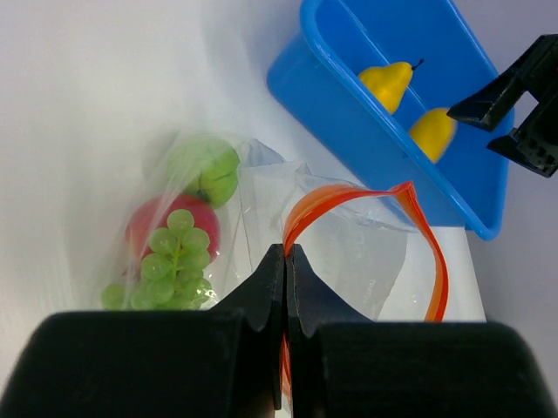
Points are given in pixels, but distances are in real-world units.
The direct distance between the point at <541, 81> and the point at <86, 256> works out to 46.9 cm.
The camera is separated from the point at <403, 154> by 39.7 cm.
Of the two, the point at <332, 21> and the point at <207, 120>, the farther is the point at <332, 21>.
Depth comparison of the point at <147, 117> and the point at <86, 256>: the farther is the point at <147, 117>.
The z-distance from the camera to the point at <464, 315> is 60.8 cm.
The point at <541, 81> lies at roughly 34.6 cm from the camera.
